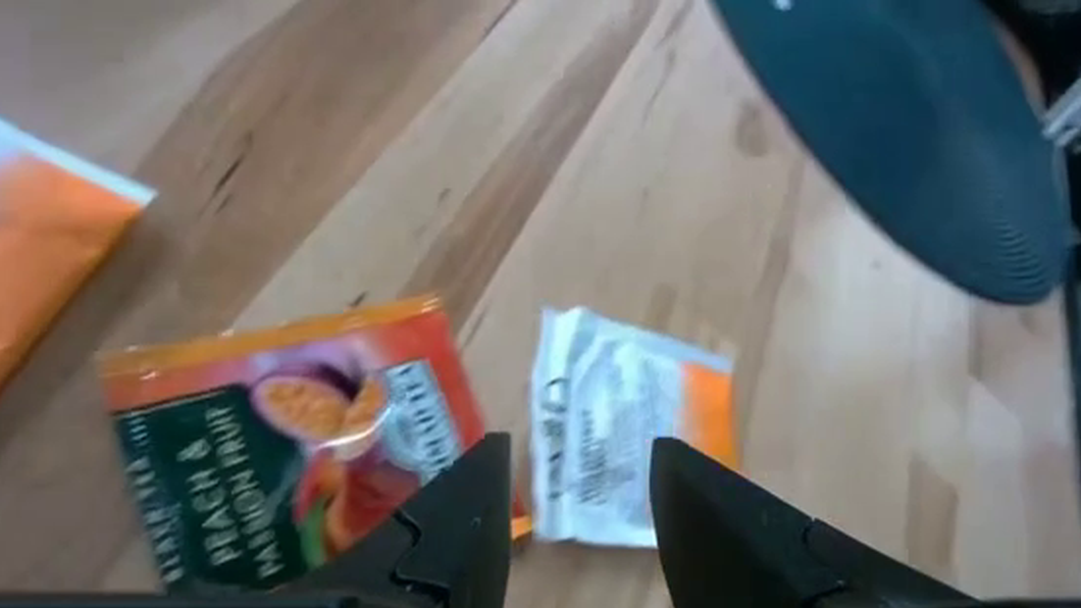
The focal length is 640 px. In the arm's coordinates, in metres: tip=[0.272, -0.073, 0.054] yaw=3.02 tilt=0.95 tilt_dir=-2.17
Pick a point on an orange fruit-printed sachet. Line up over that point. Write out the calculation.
Orange fruit-printed sachet: at (277, 461)
Spot straight below the gripper: (448, 530)
Gap right in the image ≈ -0.042 m
Gap up in the image ≈ 0.009 m
Image right, in the arm's axes = (cos(yaw), sin(yaw)) = (cos(3.02), sin(3.02)) = (-0.993, 0.121)
Image up, in the arm's axes = (-sin(yaw), cos(yaw)) = (-0.121, -0.993)
Move = gap right × image right + gap up × image up = -0.042 × (-0.993, 0.121) + 0.009 × (-0.121, -0.993) = (0.041, -0.014) m
Target = tip + move = (0.272, -0.073) + (0.041, -0.014) = (0.313, -0.087) m
Distance to move = √(0.041² + (-0.014)²) = 0.043 m
Lined up already (within 0.02 m)? 0.043 ≥ 0.02, so no
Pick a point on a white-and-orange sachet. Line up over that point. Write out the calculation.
White-and-orange sachet: at (620, 452)
Spot straight below the gripper: (448, 530)
Gap right in the image ≈ 0.048 m
Gap up in the image ≈ 0.026 m
Image right, in the arm's axes = (cos(yaw), sin(yaw)) = (cos(3.02), sin(3.02)) = (-0.993, 0.121)
Image up, in the arm's axes = (-sin(yaw), cos(yaw)) = (-0.121, -0.993)
Move = gap right × image right + gap up × image up = 0.048 × (-0.993, 0.121) + 0.026 × (-0.121, -0.993) = (-0.051, -0.020) m
Target = tip + move = (0.272, -0.073) + (-0.051, -0.020) = (0.221, -0.093) m
Distance to move = √((-0.051)² + (-0.020)²) = 0.055 m
Lined up already (within 0.02 m)? 0.055 ≥ 0.02, so no
